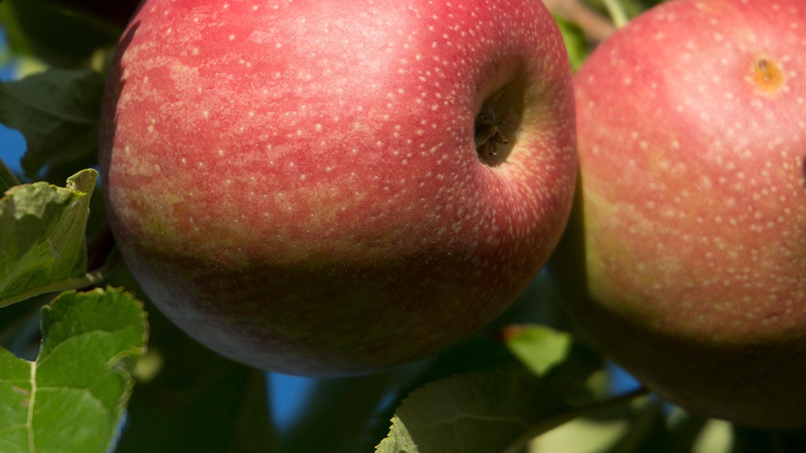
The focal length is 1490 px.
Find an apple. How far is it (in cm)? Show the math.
Position in the image: (338, 141)
Edges: (111, 219), (565, 63)
Size in pixels = √((565 - 111)² + (219 - 63)²) = 480 px
Real size ≈ 7.5 cm
Depth = focal length × real size / size in pixels = 1490 × 7.5 / 480 = 23.3 cm
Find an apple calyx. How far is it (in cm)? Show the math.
Position in the image: (497, 123)
Edges: (485, 163), (513, 82)
Size in pixels = √((513 - 485)² + (163 - 82)²) = 86 px
Real size ≈ 1.5 cm
Depth = focal length × real size / size in pixels = 1490 × 1.5 / 86 = 26.0 cm
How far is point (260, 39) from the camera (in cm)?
23.1
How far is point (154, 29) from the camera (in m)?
0.243
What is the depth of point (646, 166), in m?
0.250
